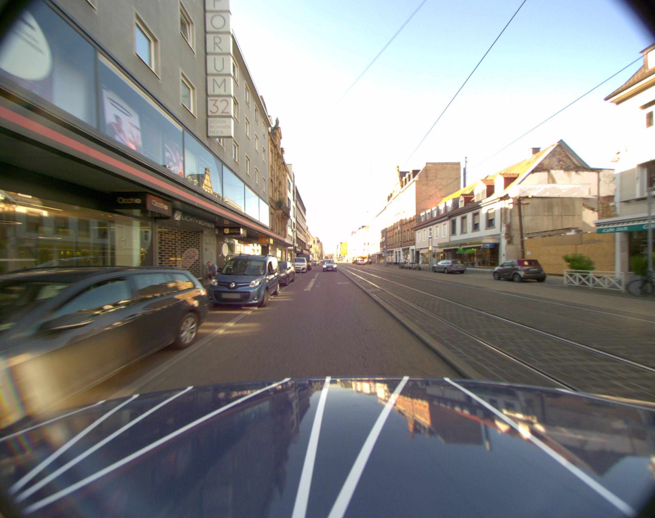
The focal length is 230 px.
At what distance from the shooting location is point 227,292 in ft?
22.7

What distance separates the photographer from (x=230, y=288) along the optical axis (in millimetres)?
6994

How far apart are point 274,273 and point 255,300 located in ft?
8.27

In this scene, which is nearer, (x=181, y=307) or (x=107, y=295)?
(x=107, y=295)

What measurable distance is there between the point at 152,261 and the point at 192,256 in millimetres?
3309

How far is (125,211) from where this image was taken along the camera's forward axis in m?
6.30

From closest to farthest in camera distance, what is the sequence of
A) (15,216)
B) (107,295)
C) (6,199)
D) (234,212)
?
(107,295) < (6,199) < (15,216) < (234,212)

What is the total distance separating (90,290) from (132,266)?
21.2 ft

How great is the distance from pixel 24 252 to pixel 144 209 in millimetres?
7533

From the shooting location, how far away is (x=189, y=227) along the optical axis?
9.76m

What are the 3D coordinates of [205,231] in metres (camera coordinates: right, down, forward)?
(-6.02, -1.46, 11.28)

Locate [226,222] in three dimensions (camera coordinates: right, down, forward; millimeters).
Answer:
(-4906, -1879, 10991)

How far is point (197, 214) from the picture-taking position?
10.1 m

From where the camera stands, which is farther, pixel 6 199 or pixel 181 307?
pixel 6 199

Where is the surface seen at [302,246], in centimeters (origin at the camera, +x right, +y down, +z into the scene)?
(-683, -390, 5902)

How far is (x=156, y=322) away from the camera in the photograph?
133 inches

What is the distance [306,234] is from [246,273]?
61723mm

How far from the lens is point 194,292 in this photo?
460 centimetres

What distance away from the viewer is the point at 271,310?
794cm

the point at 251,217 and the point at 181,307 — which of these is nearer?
the point at 181,307

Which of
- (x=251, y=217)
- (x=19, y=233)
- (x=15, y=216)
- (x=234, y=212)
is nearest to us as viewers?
(x=15, y=216)

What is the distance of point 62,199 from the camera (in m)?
5.63

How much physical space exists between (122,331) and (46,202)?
5124 millimetres
